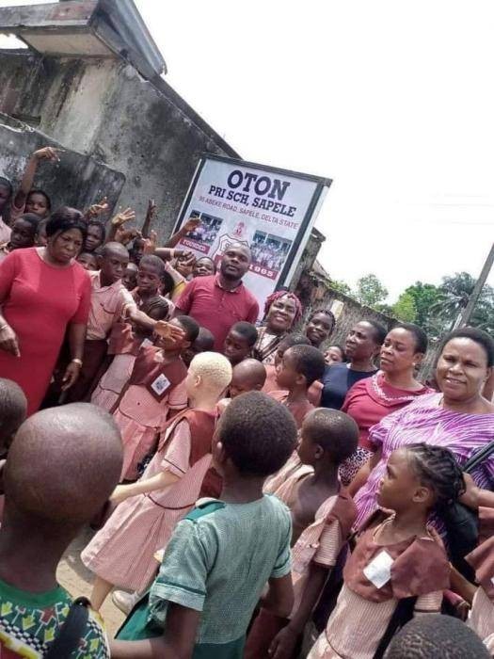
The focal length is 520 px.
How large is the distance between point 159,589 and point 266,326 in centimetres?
344

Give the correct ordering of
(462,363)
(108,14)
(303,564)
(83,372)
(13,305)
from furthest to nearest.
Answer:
(108,14), (83,372), (13,305), (462,363), (303,564)

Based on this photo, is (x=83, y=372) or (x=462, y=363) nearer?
(x=462, y=363)

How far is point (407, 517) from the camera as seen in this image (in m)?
2.04

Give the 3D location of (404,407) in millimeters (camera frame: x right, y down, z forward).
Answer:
(903, 446, 3010)

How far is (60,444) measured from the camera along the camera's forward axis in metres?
1.07

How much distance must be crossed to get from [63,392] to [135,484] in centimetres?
163

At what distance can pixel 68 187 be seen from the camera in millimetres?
5930

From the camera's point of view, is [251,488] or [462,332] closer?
[251,488]

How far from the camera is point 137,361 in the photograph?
3439mm

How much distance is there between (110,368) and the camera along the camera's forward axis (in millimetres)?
3885

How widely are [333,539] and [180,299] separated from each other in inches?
111

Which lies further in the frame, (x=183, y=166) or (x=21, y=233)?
(x=183, y=166)

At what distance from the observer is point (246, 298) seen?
466cm

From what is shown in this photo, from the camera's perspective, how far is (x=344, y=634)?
2.01 meters

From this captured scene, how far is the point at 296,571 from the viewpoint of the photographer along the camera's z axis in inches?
85.0

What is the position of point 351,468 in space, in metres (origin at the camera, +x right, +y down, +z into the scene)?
(0.60, 0.80, 3.03)

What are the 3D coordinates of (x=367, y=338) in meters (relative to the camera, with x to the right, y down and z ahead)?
(0.87, 0.06, 3.78)

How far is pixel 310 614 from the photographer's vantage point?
2225mm

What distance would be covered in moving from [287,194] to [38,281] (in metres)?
4.10

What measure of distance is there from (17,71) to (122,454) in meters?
10.1

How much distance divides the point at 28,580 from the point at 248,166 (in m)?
6.59

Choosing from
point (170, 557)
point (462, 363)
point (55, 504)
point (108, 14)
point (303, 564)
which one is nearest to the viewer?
point (55, 504)
